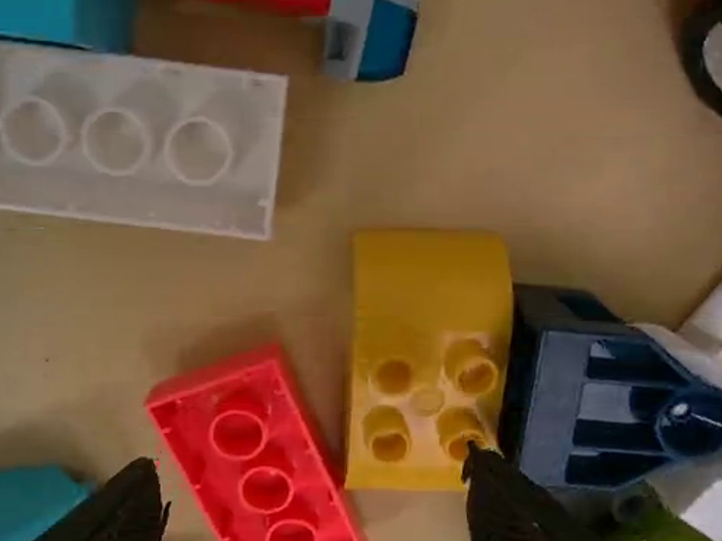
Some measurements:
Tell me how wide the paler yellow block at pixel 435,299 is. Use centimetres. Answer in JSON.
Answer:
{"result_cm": 3.1}
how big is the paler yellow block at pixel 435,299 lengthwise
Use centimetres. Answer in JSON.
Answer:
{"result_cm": 5.7}
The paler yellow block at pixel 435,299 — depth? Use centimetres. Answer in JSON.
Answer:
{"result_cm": 11.6}
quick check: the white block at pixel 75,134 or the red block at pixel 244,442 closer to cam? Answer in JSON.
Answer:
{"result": "white block"}
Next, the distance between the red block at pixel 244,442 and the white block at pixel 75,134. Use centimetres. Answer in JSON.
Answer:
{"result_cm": 7.6}
